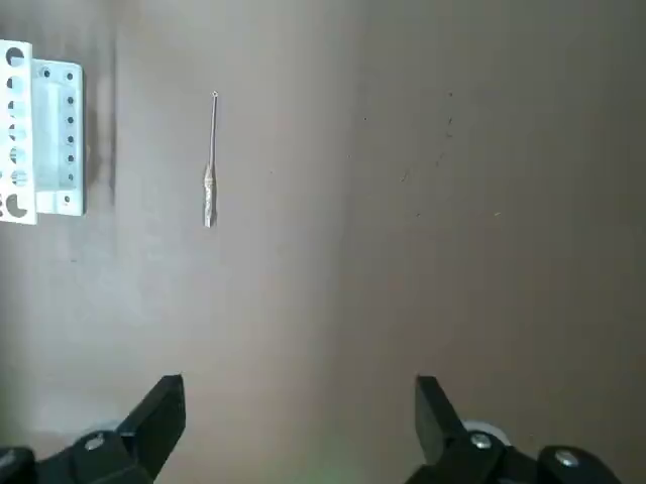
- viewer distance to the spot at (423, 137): 55.0 centimetres
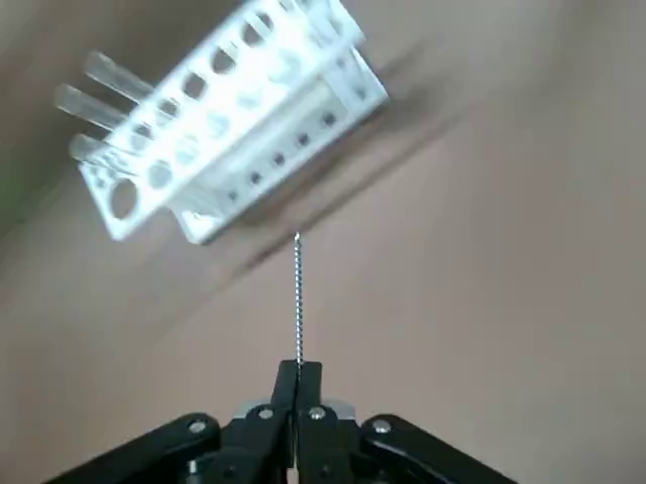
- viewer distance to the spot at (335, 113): 30.8 centimetres
